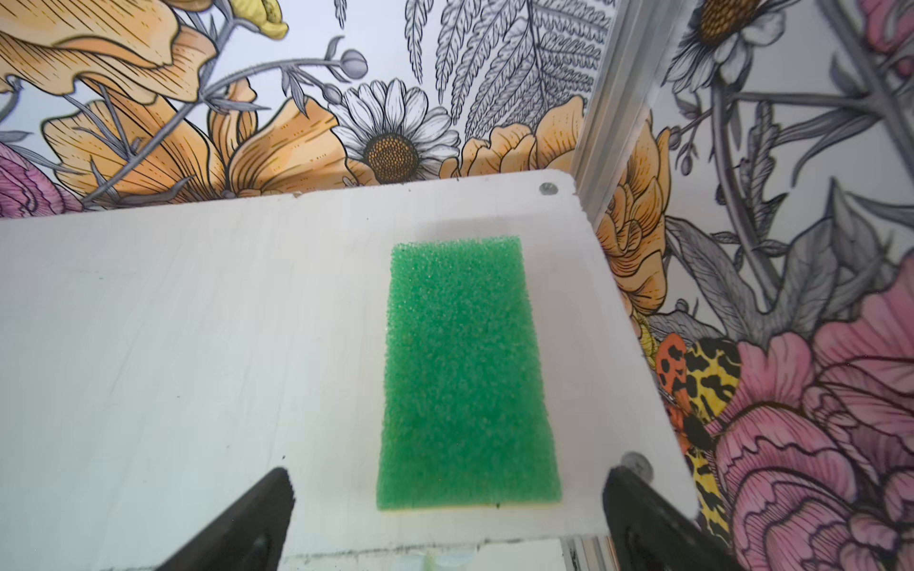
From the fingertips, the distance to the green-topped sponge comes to 1.6in.
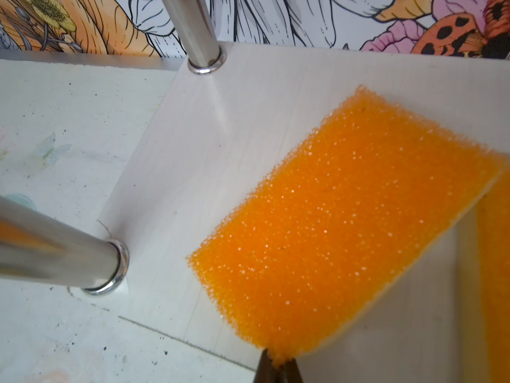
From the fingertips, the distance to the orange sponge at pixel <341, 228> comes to 2.2in.
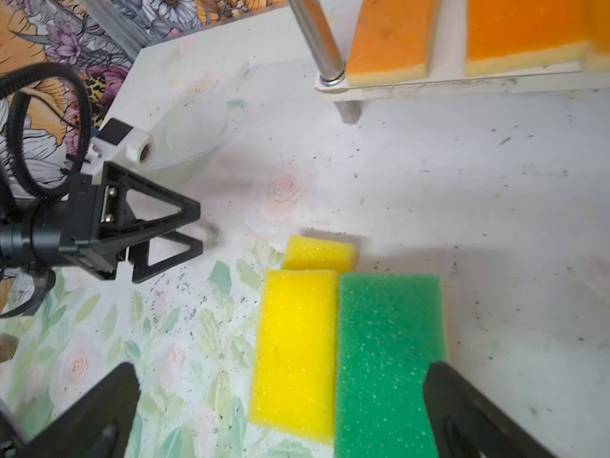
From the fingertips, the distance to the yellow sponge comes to 6.0in.
